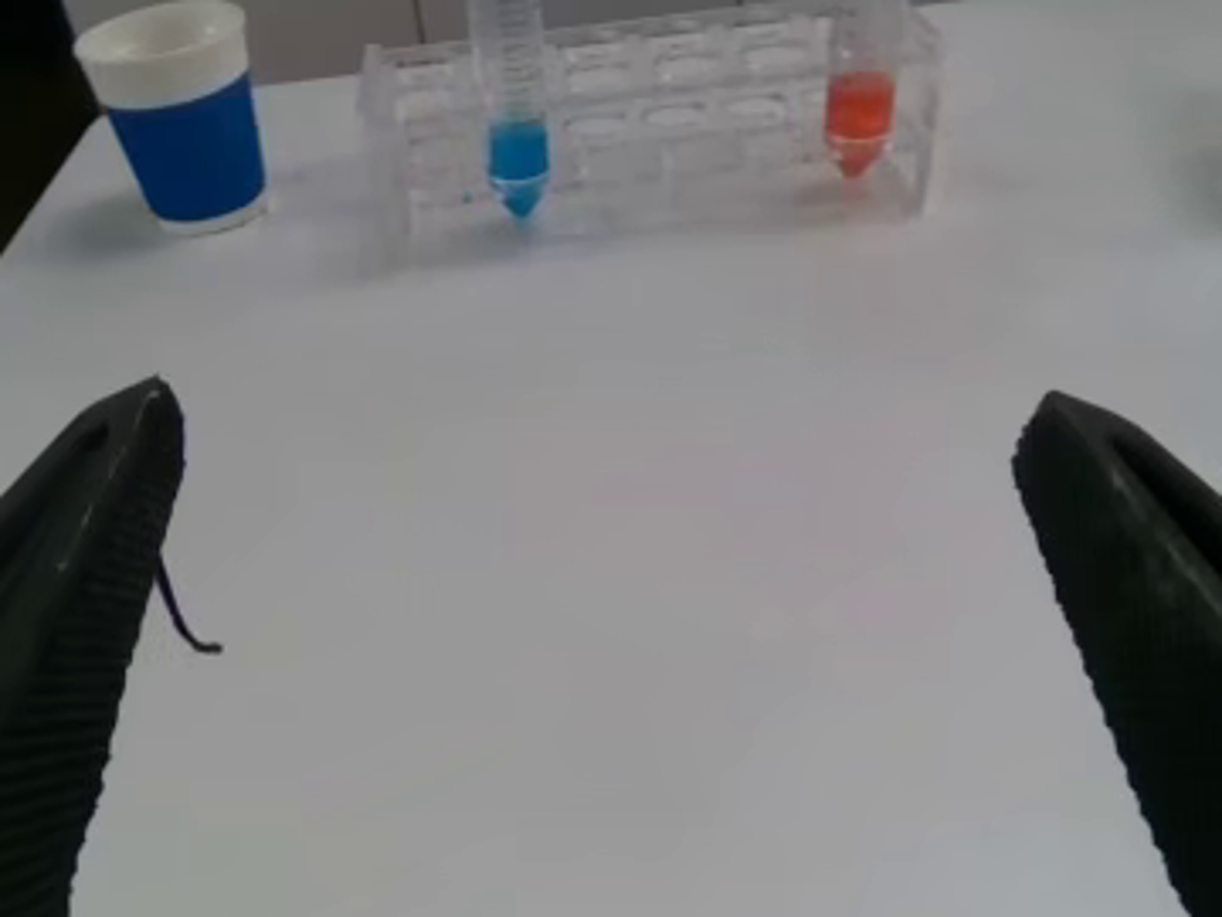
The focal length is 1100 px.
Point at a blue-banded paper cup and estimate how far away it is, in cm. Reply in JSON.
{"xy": [164, 59], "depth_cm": 47.0}
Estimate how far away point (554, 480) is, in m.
0.370
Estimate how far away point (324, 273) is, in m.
0.490
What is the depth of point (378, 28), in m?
1.349
